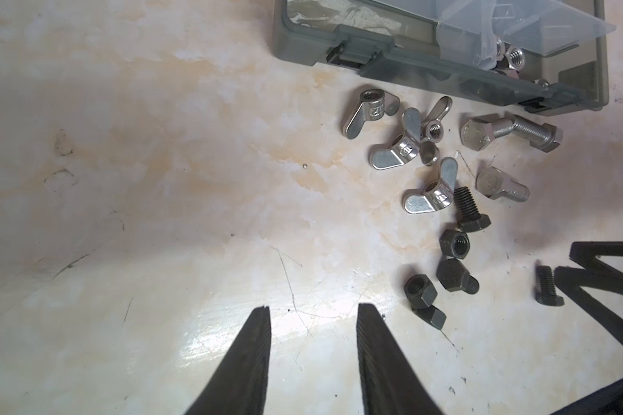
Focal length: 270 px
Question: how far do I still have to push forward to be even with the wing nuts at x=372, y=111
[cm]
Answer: about 13.3 centimeters

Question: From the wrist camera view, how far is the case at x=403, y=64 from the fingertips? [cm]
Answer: about 15.7 centimeters

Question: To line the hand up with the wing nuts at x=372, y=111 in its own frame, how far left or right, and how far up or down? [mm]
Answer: 46 millimeters right, 34 millimeters up

